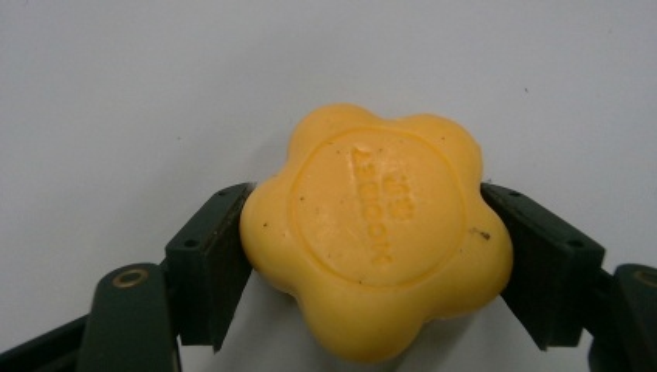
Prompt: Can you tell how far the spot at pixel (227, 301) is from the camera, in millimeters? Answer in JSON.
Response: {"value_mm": 75}

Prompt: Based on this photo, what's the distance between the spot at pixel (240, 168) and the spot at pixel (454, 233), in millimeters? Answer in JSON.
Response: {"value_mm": 78}

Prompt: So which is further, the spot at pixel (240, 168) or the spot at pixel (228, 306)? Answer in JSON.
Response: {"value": "spot at pixel (240, 168)"}

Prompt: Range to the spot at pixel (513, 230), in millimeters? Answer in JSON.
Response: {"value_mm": 78}

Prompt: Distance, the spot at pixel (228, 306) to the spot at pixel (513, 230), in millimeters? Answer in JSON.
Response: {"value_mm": 68}

